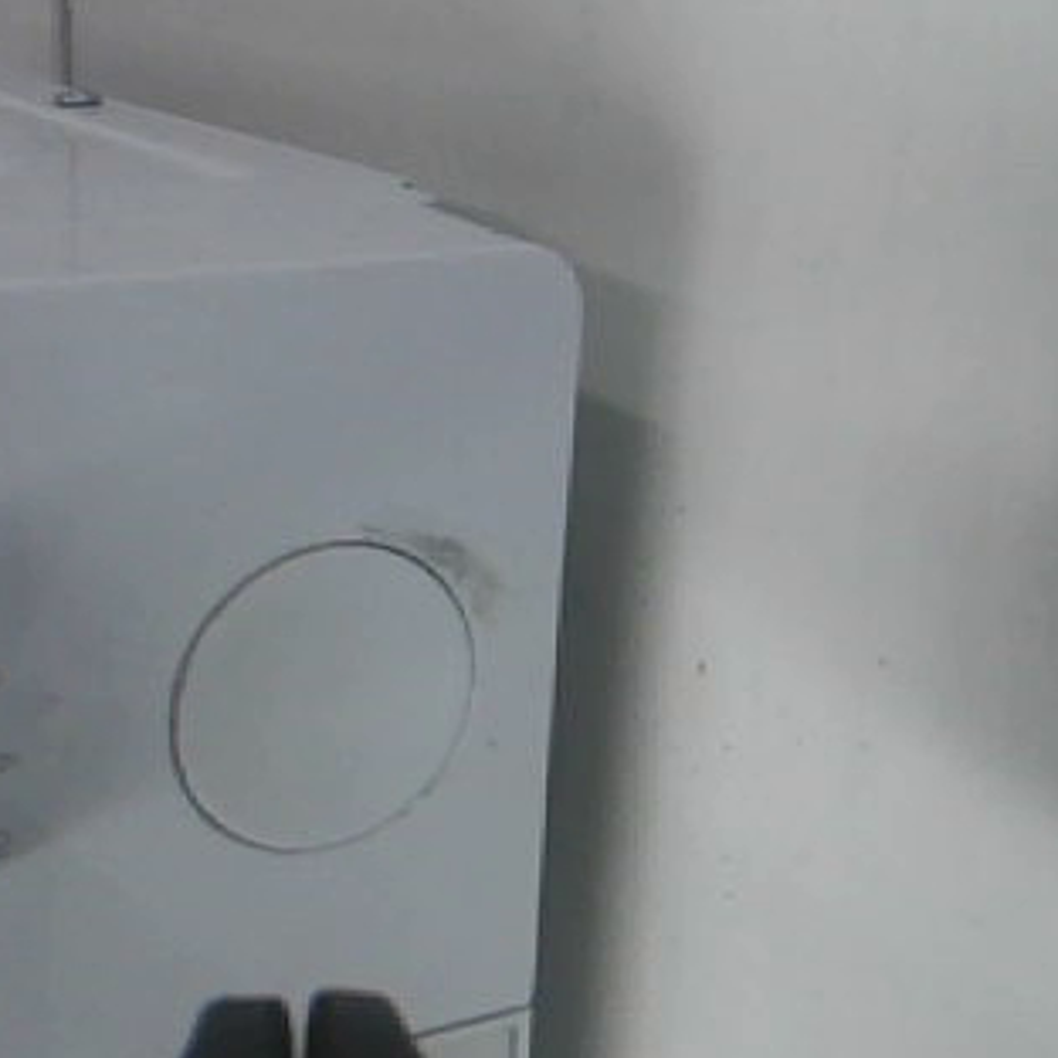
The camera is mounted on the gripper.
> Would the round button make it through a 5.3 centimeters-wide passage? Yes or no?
Yes.
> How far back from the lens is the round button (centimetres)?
Estimated at 18.1 centimeters.
